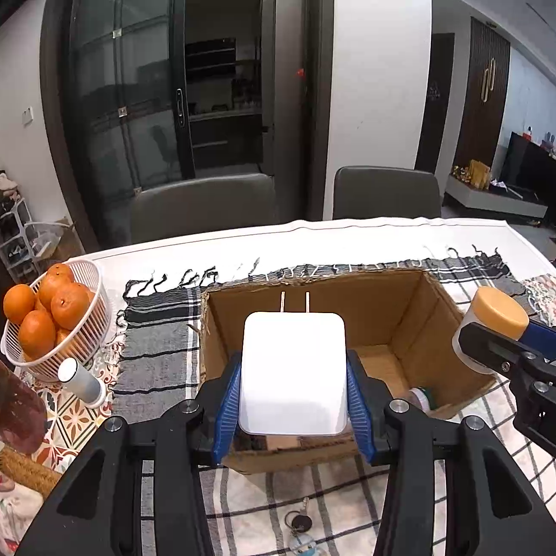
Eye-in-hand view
(1) Suppose a laser rangefinder on the camera measures both. Which reflection returns sooner, the white charger or the small white cylinder @ [82, 381]?
Solution: The white charger
(2) In a Ken Burns effect going from the small white cylinder @ [82, 381] to the white charger, does the view drift left or right?
Solution: Right
(3) From the camera's view, does putting your hand on the right side of the white charger and pushing move the white charger toward the small white cylinder @ [82, 381]?
Solution: Yes
(4) If the white charger were perfectly sharp in this shot, would any blur on the small white cylinder @ [82, 381] come from it being in front of the focus or behind the focus?
Solution: Behind the focus
